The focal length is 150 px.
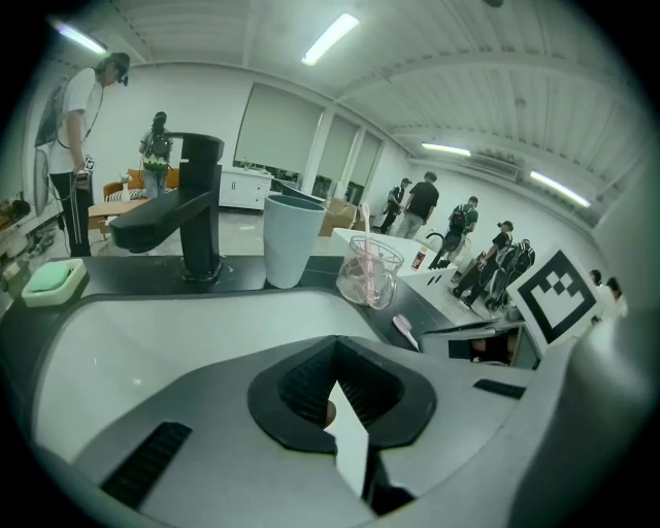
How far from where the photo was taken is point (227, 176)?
2.032 m

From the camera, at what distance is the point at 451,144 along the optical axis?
245.1cm

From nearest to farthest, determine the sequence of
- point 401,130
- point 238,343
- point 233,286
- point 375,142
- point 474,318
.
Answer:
point 238,343, point 233,286, point 474,318, point 401,130, point 375,142

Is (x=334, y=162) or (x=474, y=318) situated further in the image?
(x=334, y=162)

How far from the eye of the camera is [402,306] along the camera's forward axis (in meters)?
0.276

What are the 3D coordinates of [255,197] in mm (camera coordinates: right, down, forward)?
(-1388, -1134, 2445)

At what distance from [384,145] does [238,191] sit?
12.191 ft

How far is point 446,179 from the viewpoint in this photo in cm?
339.3

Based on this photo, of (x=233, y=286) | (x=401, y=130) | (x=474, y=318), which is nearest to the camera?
(x=233, y=286)

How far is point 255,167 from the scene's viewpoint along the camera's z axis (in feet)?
8.626

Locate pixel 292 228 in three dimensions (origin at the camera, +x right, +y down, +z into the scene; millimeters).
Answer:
(-47, -38, 168)

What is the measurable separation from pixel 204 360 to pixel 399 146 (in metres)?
5.351

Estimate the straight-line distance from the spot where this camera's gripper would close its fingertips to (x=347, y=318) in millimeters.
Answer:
121

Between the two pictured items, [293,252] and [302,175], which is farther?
[302,175]

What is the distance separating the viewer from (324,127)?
8.825 ft

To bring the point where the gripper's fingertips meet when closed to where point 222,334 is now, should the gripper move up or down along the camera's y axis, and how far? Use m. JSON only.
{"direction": "down", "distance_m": 0.028}

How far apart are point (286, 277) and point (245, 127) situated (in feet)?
11.599

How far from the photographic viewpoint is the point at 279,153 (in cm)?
271.1

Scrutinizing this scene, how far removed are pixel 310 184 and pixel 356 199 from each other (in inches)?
59.20

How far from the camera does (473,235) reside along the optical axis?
296.1cm

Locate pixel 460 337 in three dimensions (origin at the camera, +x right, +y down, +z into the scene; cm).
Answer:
(12.8, 7.7, 12.4)

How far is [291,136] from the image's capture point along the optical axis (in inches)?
103.08

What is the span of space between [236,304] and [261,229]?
7.605 ft

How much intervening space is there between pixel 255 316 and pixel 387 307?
0.689 ft

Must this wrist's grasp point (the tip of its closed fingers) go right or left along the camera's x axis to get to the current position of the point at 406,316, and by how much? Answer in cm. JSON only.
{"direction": "right", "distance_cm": 12.1}

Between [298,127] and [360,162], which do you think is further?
[360,162]

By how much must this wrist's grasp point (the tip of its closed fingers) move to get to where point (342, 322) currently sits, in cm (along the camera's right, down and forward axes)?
(0.4, 3.4, 10.7)
